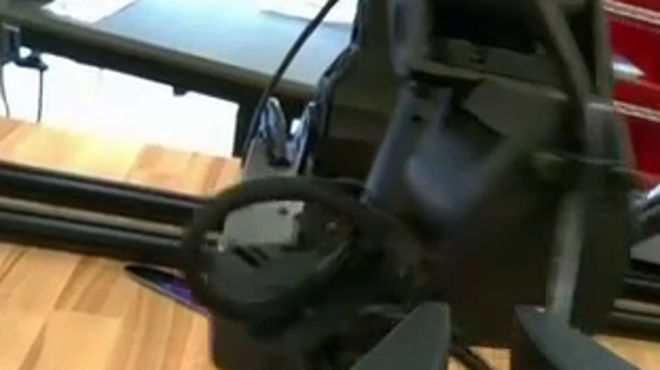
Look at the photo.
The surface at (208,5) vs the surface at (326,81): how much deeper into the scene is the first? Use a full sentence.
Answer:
The front-to-back separation from the surface at (326,81) back to the surface at (208,5) is 64 centimeters.
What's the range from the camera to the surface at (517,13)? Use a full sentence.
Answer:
In this image, the depth of the surface at (517,13) is roughly 24 centimeters.
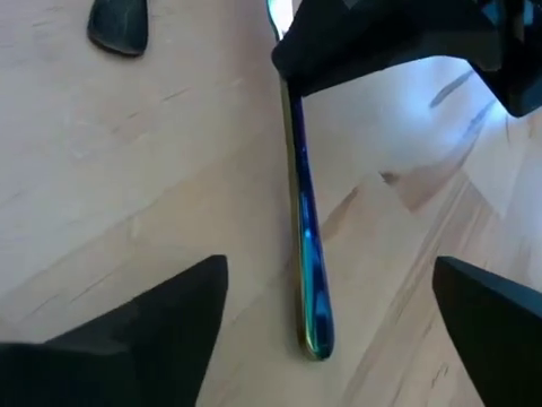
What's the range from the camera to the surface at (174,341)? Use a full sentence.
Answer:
In this image, the depth of the surface at (174,341) is roughly 7 centimeters.
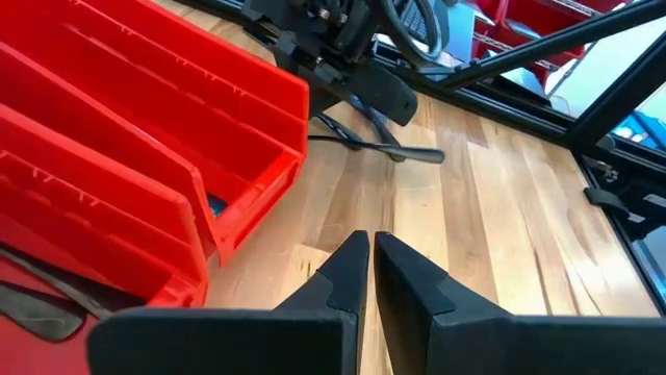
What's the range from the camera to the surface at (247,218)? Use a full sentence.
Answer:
In this image, the depth of the surface at (247,218) is roughly 20 centimeters.
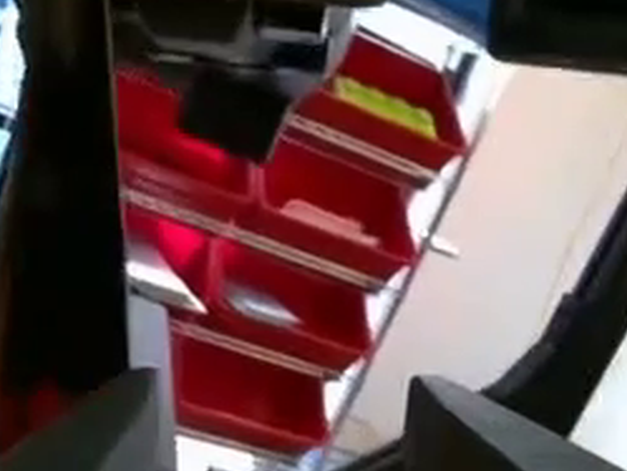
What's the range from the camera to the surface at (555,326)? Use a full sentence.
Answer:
In this image, the depth of the surface at (555,326) is roughly 56 centimeters.
